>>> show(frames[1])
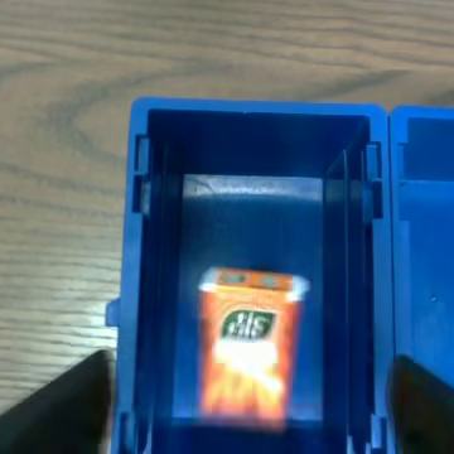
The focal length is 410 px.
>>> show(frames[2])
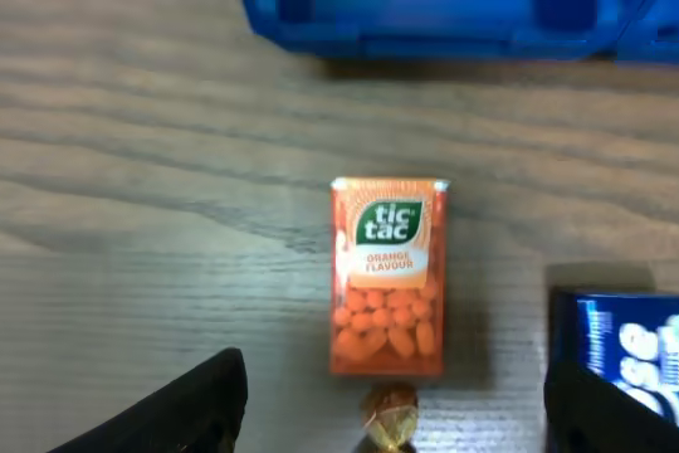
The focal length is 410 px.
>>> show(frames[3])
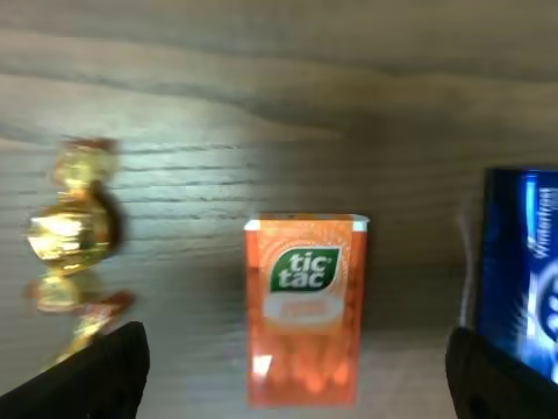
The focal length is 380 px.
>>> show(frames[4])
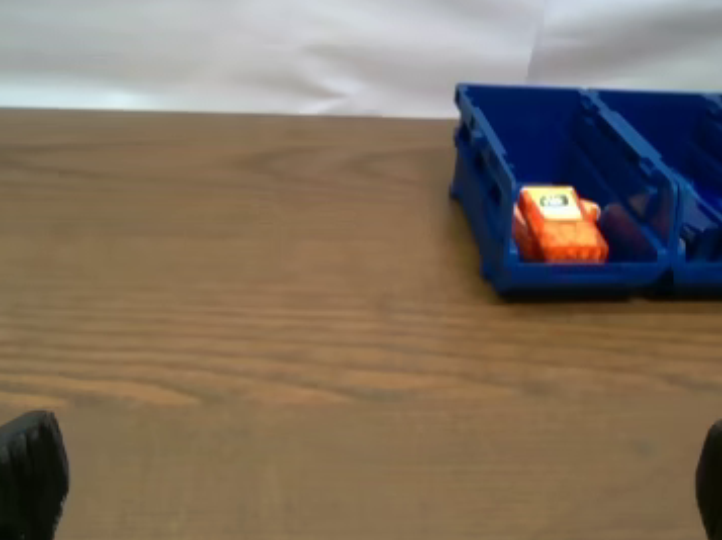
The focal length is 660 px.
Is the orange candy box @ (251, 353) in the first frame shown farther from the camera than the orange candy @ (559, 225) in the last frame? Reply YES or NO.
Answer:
NO
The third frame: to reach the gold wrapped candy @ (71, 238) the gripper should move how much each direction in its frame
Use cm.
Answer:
left by 7.3 centimeters / up by 1.2 centimeters / forward by 3.0 centimeters
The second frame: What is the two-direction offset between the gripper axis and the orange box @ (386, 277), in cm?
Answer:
left by 0.3 centimeters / up by 0.2 centimeters
